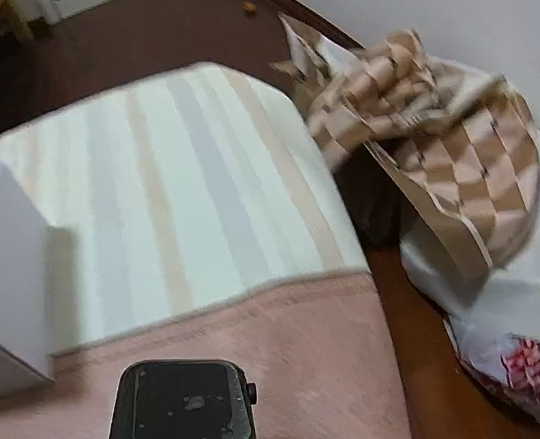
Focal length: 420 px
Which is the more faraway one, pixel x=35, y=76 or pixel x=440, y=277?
pixel x=35, y=76
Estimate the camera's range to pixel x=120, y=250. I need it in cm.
24.2
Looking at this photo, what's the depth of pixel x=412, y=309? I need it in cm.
68.6
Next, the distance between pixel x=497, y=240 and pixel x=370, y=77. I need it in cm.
28.5
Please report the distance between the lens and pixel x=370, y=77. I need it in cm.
59.3
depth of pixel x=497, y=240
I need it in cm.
50.9
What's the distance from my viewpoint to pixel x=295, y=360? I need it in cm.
19.1
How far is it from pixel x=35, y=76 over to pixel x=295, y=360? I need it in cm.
173.2
